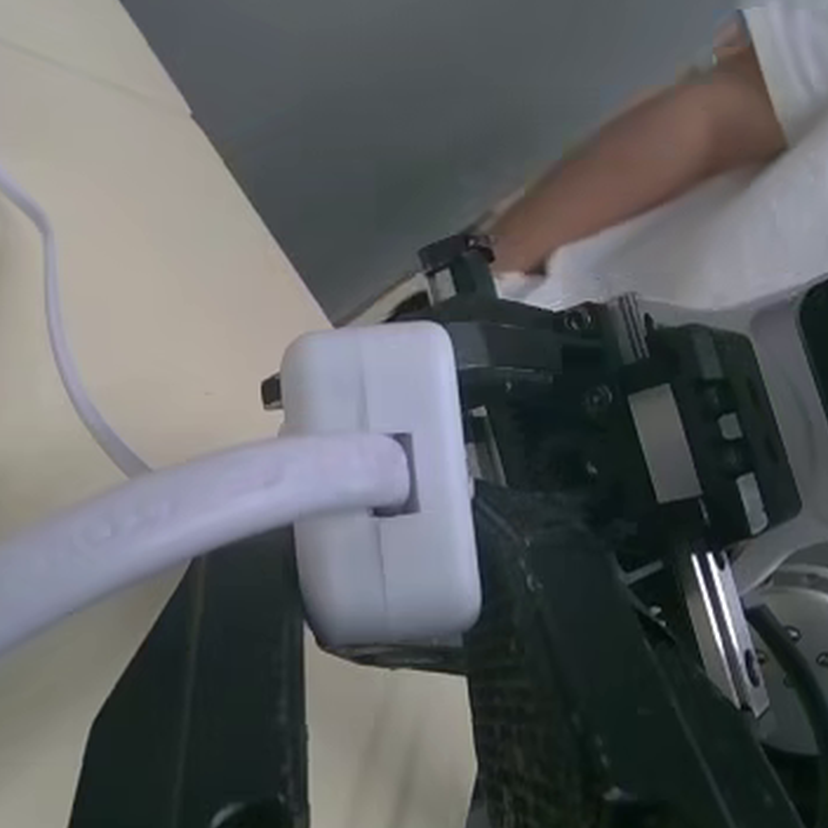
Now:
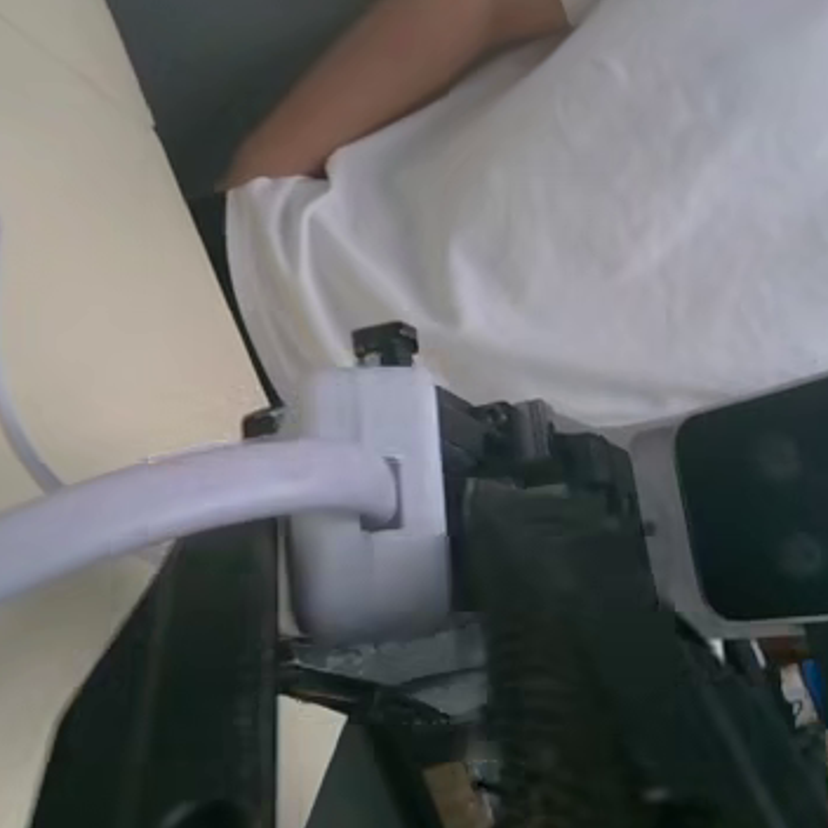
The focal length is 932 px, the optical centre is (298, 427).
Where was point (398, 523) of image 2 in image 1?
moved
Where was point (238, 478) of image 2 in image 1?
moved
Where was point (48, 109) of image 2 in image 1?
[80, 101]
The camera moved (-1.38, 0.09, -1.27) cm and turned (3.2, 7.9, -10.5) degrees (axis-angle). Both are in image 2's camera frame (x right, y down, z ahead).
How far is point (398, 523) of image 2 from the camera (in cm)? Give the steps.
Same point in image 1: it moved, so can't triangulate
Depth by eye ≈ 8.7 cm
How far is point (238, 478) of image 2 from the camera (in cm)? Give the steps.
Same point in image 1: it moved, so can't triangulate
Depth by eye ≈ 7.5 cm
